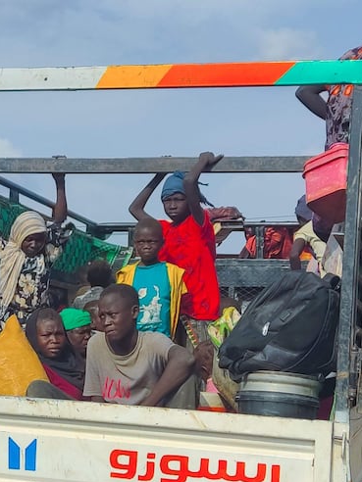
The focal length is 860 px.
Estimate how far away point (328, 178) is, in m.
2.971
